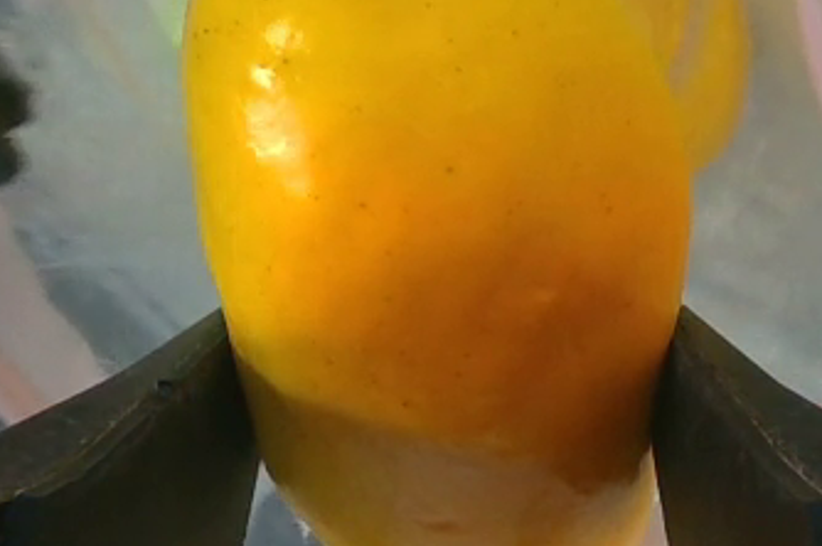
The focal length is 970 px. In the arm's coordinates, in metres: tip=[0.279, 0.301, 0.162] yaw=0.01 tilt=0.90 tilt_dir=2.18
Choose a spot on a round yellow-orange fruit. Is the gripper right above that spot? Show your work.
Round yellow-orange fruit: pixel (441, 170)
Where the gripper would land: (785, 193)
Error right in the image ≈ 0.028 m (as if seen from straight overhead; perspective puts the point's pixel left of the landing spot)
Error up in the image ≈ 0.031 m
Image right, in the arm's axes = (cos(yaw), sin(yaw)) = (cos(0.01), sin(0.01)) = (1.000, 0.010)
Image up, in the arm's axes = (-sin(yaw), cos(yaw)) = (-0.010, 1.000)
Move = error right * image right + error up * image up = 0.028 * (1.000, 0.010) + 0.031 * (-0.010, 1.000) = (0.028, 0.031) m
Goal = tip + move = (0.279, 0.301) + (0.028, 0.031) = (0.307, 0.332) m
Distance to move = sqrt(0.028^2 + 0.031^2) = 0.042 m
Lined up (within 0.02 m)? 0.042 >= 0.02, so no
